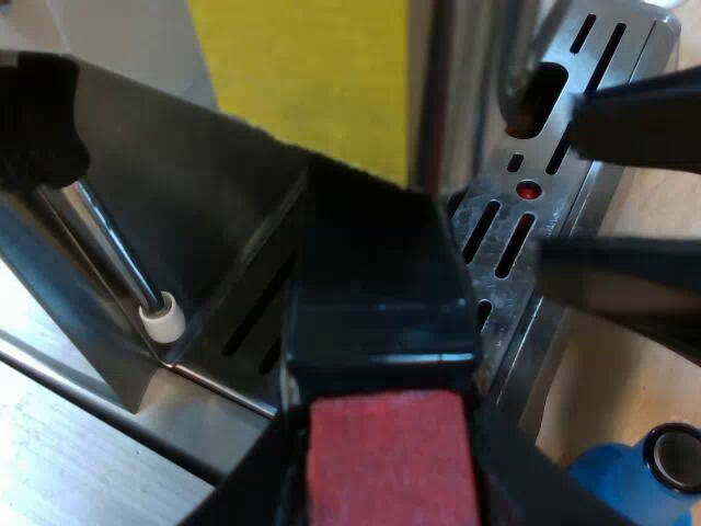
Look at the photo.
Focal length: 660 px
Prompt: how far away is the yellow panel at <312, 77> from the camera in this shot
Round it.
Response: 7 cm

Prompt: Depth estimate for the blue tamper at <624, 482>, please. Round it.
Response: 24 cm

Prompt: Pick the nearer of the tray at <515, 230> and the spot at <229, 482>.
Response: The spot at <229, 482>

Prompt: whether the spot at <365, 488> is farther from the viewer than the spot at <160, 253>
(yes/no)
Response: No

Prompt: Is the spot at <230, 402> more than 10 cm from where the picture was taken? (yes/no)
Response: Yes

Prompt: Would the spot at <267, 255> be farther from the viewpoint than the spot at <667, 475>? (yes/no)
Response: Yes

